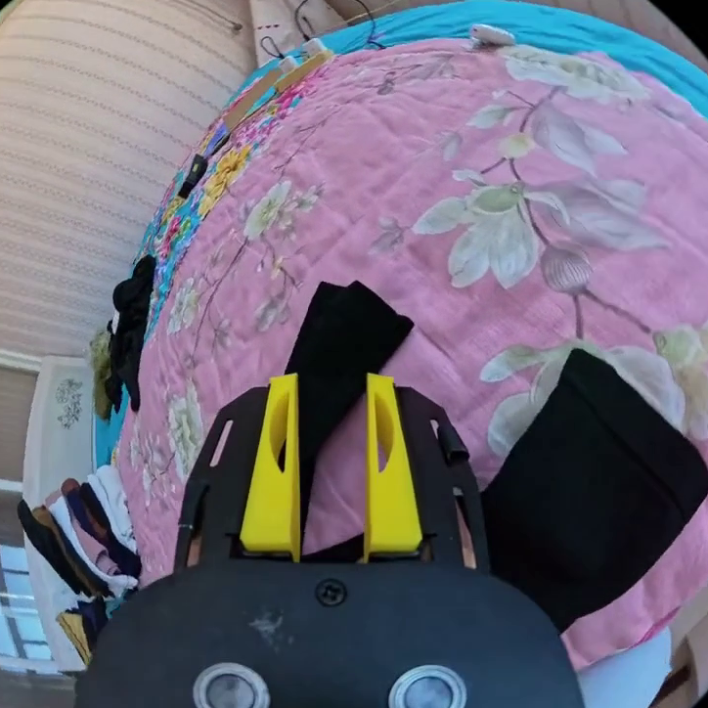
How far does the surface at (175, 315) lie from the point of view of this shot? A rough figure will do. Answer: 45 cm
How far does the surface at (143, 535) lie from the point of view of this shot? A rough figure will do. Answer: 43 cm
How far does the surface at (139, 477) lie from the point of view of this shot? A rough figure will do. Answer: 48 cm
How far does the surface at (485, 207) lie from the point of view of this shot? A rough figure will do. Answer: 16 cm
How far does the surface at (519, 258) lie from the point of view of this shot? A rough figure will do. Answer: 14 cm
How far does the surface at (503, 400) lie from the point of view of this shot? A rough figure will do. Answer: 13 cm
